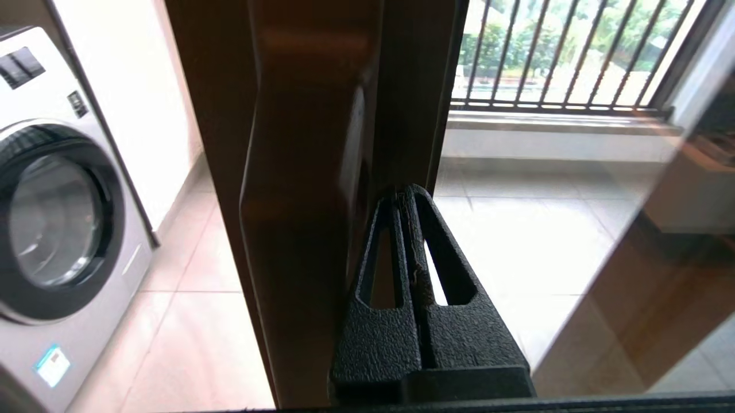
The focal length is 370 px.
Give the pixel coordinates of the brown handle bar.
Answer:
(304,171)

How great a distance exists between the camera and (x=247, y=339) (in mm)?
1036

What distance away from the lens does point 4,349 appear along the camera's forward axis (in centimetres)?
71.1

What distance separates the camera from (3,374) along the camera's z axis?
712 millimetres

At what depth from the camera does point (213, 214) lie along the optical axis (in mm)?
1410
